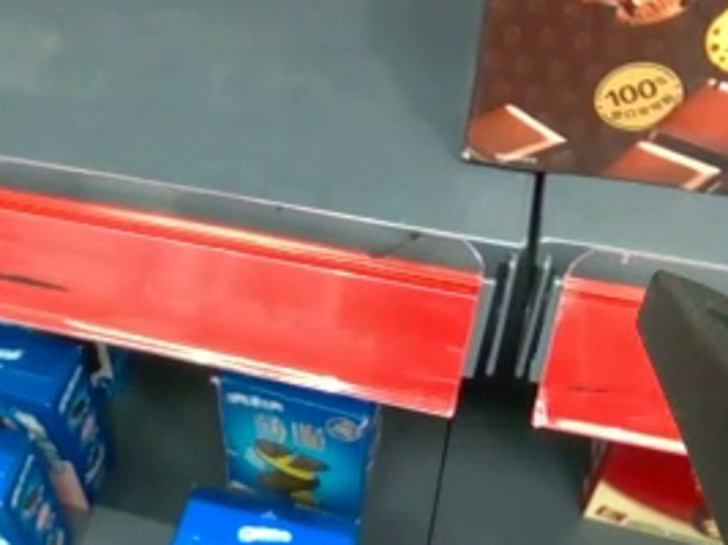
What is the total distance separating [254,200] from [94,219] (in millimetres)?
46

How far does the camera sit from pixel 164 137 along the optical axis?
260 millimetres

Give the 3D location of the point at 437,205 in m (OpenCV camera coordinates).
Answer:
(0.019, -0.018, 0.244)

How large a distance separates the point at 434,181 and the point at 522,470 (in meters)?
0.442

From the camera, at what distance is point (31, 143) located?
0.256 meters

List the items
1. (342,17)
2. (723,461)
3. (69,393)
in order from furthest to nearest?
1. (69,393)
2. (342,17)
3. (723,461)

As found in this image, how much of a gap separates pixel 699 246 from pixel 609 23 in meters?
0.061

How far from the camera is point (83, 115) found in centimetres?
26.6

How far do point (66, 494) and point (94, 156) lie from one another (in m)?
0.367

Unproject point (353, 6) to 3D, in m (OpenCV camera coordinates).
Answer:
(-0.005, -0.090, 0.308)

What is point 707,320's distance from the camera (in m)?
0.115

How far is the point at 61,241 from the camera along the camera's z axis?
24.9 centimetres

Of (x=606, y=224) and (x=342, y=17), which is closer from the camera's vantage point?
(x=606, y=224)

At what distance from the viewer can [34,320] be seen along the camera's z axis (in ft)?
0.862

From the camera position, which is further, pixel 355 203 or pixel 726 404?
pixel 355 203

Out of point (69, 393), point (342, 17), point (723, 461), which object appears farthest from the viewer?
point (69, 393)

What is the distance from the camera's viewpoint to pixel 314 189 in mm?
247

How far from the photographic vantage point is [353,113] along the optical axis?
0.885 ft

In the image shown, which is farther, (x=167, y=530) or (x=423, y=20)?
(x=167, y=530)

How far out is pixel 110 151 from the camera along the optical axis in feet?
0.837

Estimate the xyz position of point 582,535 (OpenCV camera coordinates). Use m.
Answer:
(0.146, 0.179, 0.619)

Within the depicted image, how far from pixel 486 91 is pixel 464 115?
0.112ft

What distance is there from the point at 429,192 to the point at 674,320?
0.134 metres
